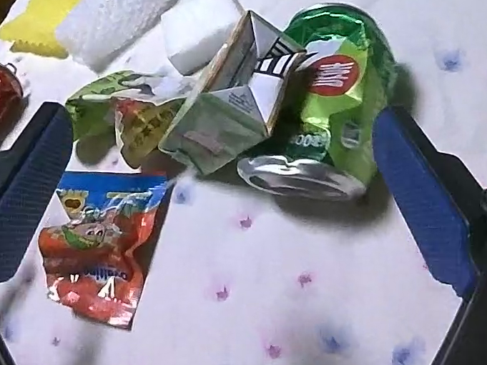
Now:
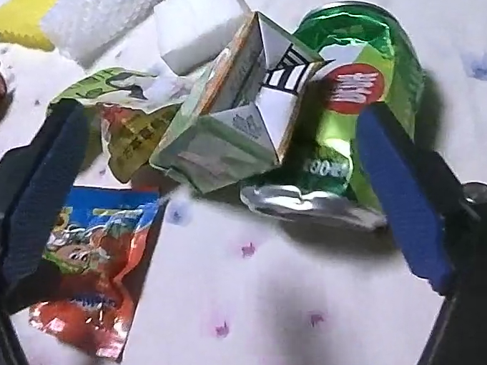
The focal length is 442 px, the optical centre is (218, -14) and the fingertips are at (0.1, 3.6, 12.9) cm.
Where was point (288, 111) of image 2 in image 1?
[276, 91]
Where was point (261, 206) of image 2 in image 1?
[254, 175]
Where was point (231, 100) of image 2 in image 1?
[228, 82]
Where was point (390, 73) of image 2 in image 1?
[364, 62]
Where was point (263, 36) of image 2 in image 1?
[255, 31]
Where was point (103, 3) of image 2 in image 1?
[114, 13]
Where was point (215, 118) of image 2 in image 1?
[214, 95]
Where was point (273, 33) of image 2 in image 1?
[264, 29]
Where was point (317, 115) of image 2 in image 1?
[302, 98]
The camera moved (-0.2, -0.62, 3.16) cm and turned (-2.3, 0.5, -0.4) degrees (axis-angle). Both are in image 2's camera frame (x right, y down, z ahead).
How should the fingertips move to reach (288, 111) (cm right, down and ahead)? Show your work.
Same point in image 1: (276, 91)
Lens distortion: small
With the camera's turn undone = (276, 91) rotated by (2.3, -0.5, 0.4) degrees = (271, 73)
Parallax in y = 73 − 111 = -38 px
Pixels from centre = 73 − (-14) = 87 px
Depth = (focal length × move down − pixels from centre × move ahead) / parallax = (442 × (-0.62) − 87 × 3.16) / (-38) = (-274.04 − 274.92) / (-38) = -548.96 / (-38) = 14.4 cm
Right of the camera ≈ 2.4 cm
Down from the camera ≈ 4.2 cm
Offset = (right, down, depth) − fingertips = (2.4, 4.2, 14.4) − (0.1, 3.6, 12.9) = (2.3, 0.6, 1.5) cm
Would the fingertips close on that exact spot? maybe
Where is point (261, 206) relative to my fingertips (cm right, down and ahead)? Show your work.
Same point in image 1: (254, 175)
Lens distortion: too large to triangulate
Estimated depth ≈ 14.1 cm
Right of the camera ≈ 1.5 cm
Down from the camera ≈ 7.7 cm
Offset = (right, down, depth) − fingertips = (1.5, 7.7, 14.1) − (0.1, 3.6, 12.9) = (1.4, 4.1, 1.2) cm
Would the fingertips close on that exact spot? no
